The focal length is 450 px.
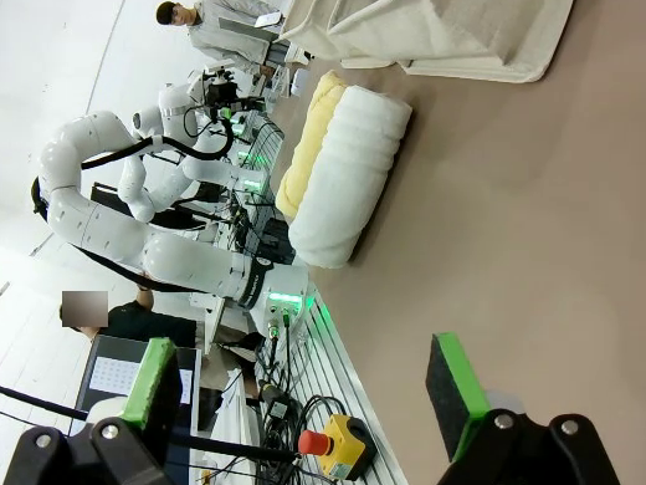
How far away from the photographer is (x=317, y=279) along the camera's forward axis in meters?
0.638

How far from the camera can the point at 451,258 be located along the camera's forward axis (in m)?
0.364

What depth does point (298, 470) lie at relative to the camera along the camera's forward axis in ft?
2.607

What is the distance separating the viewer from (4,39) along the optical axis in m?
3.593

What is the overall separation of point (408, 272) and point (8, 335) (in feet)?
13.595

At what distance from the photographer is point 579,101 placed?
0.866ft

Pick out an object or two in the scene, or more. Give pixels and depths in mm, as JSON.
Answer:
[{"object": "white towel", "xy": [354, 178], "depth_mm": 485}]

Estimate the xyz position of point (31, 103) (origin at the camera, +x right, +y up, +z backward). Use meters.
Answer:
(-3.101, 1.460, -3.941)

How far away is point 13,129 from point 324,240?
16.273 ft

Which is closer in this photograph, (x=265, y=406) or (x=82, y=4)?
(x=265, y=406)

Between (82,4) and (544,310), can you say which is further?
(82,4)

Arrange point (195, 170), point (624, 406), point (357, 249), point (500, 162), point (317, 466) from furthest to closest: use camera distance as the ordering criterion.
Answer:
point (195, 170) → point (317, 466) → point (357, 249) → point (500, 162) → point (624, 406)

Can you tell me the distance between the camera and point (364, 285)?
19.49 inches

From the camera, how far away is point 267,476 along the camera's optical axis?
0.904m

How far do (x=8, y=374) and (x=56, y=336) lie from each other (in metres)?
0.681

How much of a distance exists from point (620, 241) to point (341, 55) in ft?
1.756

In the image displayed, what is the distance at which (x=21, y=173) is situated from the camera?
4134 mm

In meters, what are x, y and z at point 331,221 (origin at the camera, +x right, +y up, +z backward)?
(0.009, 0.023, -0.497)
